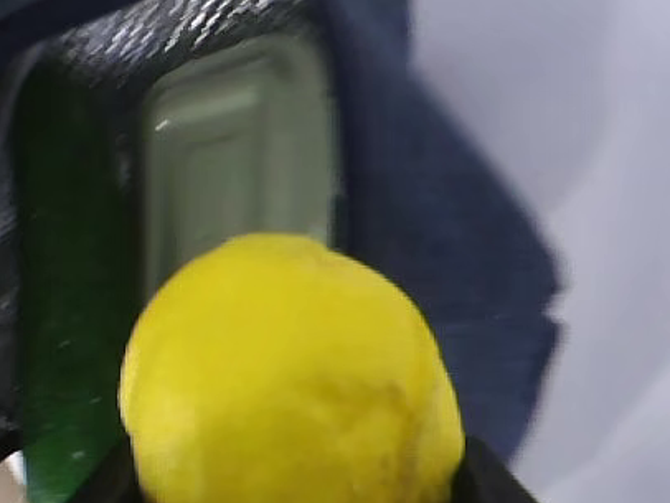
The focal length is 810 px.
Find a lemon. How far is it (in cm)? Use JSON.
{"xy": [291, 406], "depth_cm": 10.0}
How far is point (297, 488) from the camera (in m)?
0.100
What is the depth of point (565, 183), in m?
0.293
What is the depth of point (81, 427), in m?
0.252
